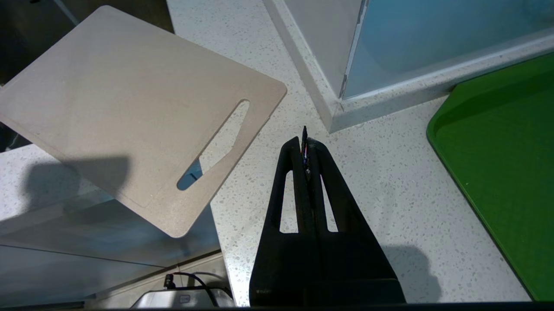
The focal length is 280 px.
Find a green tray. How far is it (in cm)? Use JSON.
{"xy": [491, 124], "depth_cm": 34.5}
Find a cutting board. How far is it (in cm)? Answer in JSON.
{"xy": [122, 102], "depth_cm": 38.8}
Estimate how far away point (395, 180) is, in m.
0.330
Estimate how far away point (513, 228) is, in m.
0.293
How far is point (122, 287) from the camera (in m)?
1.119
